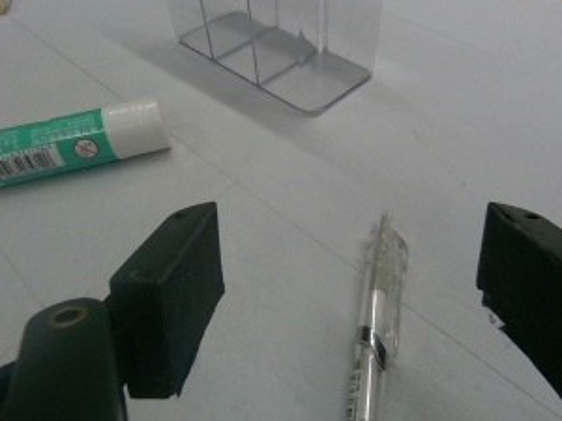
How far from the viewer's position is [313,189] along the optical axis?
0.192 meters

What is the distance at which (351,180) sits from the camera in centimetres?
19.4

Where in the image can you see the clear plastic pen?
[377,339]

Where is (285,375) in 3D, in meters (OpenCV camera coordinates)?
(0.002, 0.057, 0.141)

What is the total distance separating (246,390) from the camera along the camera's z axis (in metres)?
0.139

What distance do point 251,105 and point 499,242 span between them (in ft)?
0.571

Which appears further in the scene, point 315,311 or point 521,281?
point 315,311

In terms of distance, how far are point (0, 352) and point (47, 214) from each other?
63 mm

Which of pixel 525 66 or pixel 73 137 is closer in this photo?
pixel 73 137

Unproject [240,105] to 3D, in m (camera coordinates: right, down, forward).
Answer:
(-0.022, -0.060, 0.234)

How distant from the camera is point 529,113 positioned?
21.8 centimetres

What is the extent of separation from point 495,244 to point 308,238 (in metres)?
0.094

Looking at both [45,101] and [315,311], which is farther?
[45,101]

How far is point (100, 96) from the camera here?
0.247 meters

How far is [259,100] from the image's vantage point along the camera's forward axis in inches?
9.32

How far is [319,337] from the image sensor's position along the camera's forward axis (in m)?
0.148

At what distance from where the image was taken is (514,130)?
21.0 centimetres

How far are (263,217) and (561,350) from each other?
13.0 centimetres
